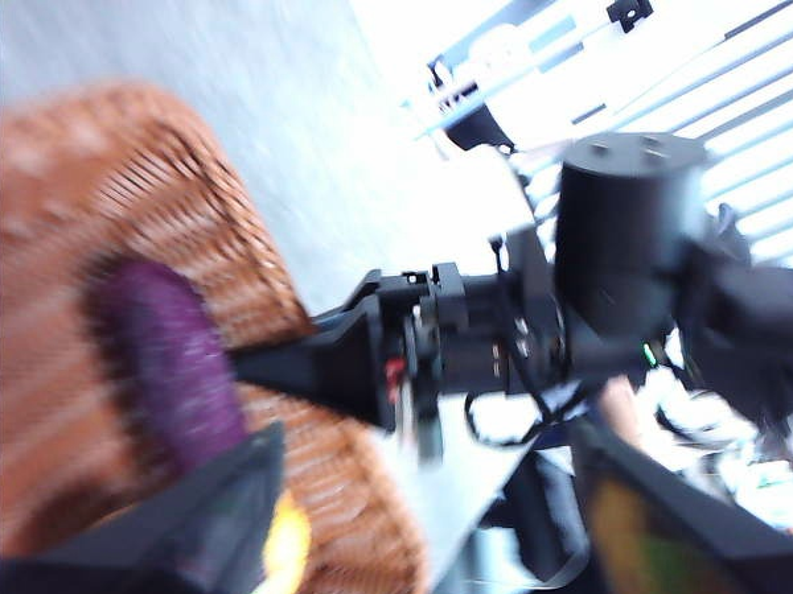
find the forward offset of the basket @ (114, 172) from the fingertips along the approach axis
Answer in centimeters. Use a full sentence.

To be level with the basket @ (114, 172), the gripper must still advance 14.7 centimeters.

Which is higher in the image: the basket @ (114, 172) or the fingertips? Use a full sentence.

The basket @ (114, 172) is higher in the image.

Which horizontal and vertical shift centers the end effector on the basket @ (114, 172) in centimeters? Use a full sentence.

Before approaching the basket @ (114, 172), the arm must first move 13.3 centimeters left and 4.0 centimeters up.

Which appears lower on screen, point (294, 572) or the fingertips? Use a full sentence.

In the 2D image, point (294, 572) appears lower than the fingertips.

